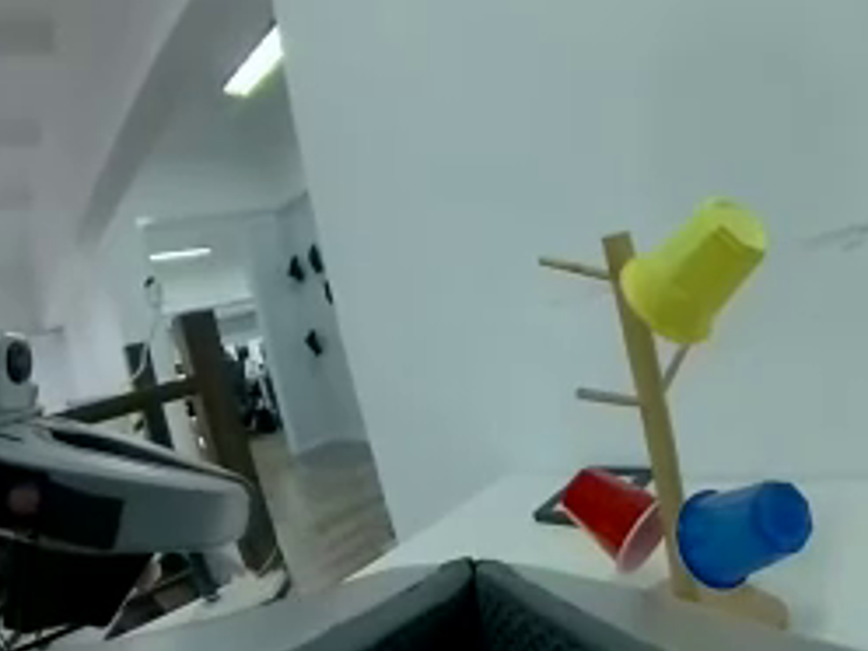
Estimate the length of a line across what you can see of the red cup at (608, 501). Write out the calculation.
Real size: about 9.0 cm
Edges: (581, 471), (653, 552)
Size in the image = sqrt((653 - 581)^2 + (552 - 471)^2) = 108 px
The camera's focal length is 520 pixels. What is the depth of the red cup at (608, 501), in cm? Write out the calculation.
Distance from the camera = focal length * real size / size in the image = 520 * 9.0 / 108 = 43.3 cm
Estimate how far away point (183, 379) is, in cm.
197.2
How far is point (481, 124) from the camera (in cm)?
81.2
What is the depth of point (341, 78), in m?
1.020
